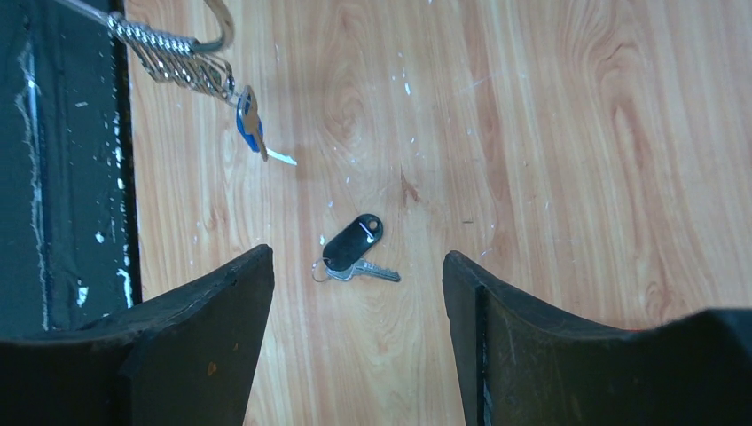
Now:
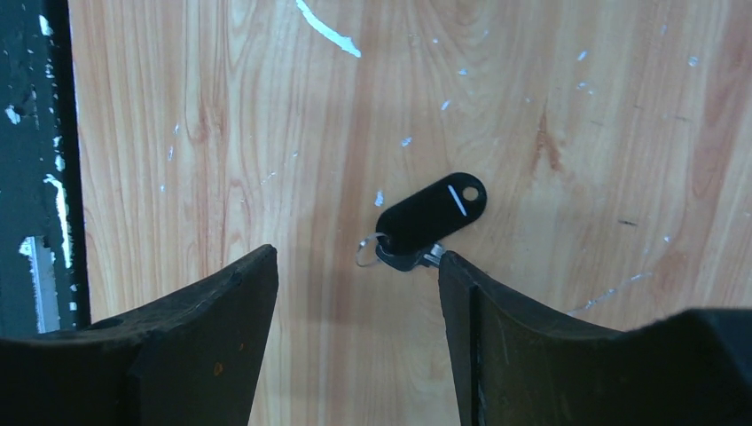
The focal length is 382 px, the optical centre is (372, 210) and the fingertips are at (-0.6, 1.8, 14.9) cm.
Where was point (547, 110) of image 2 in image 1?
[403, 170]
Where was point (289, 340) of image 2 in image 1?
[282, 346]
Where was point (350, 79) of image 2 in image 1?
[293, 177]
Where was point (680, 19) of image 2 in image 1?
[455, 113]
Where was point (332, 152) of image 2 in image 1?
[290, 218]
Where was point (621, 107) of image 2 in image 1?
[441, 161]
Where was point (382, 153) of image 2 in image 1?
[319, 213]
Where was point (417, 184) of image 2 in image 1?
[341, 226]
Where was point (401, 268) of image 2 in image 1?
[343, 279]
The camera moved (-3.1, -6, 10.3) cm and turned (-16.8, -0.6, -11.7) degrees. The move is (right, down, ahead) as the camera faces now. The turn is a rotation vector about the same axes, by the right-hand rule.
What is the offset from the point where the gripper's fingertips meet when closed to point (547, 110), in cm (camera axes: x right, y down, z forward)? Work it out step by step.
Match in image 1: (403, 170)
Lens distortion: small
Corrected for the turn = (403, 170) rotated by (16.8, 0.6, 11.7) degrees = (430, 59)
Parallax in x = 430 − 547 = -117 px
Pixels from centre = 430 − 372 = 58 px
Depth = (focal length × move right − pixels from centre × move ahead) / parallax = (382 × (-3.1) − 58 × 10.3) / (-117) = (-1184.2 − 597.4) / (-117) = -1781.6 / (-117) = 15.2 cm
Right of the camera = (x − centre x) × depth / focal length = (547 − 372) × 15.2 / 382 = 7.0 cm
Down from the camera = (y − centre y) × depth / focal length = (110 − 210) × 15.2 / 382 = -4.0 cm
Offset = (right, down, depth) − fingertips = (7.0, -4.0, 15.2) − (-0.6, 1.8, 14.9) = (7.6, -5.8, 0.3) cm
Between the fingers? no
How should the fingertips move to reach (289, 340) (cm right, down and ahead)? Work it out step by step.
Match in image 1: (282, 346)
Lens distortion: small
Corrected for the turn = (282, 346) rotated by (16.8, 0.6, 11.7) degrees = (277, 210)
Parallax in y = 210 − 340 = -130 px
Pixels from centre = 210 − 210 = 0 px
Depth = (focal length × move down − pixels from centre × move ahead) / parallax = (382 × (-6) − 0 × 10.3) / (-130) = (-2292 − 0) / (-130) = -2292 / (-130) = 17.6 cm
Right of the camera = (x − centre x) × depth / focal length = (289 − 372) × 17.6 / 382 = -3.8 cm
Down from the camera = (y − centre y) × depth / focal length = (340 − 210) × 17.6 / 382 = 6.0 cm
Offset = (right, down, depth) − fingertips = (-3.8, 6.0, 17.6) − (-0.6, 1.8, 14.9) = (-3.2, 4.2, 2.7) cm
Between the fingers? no
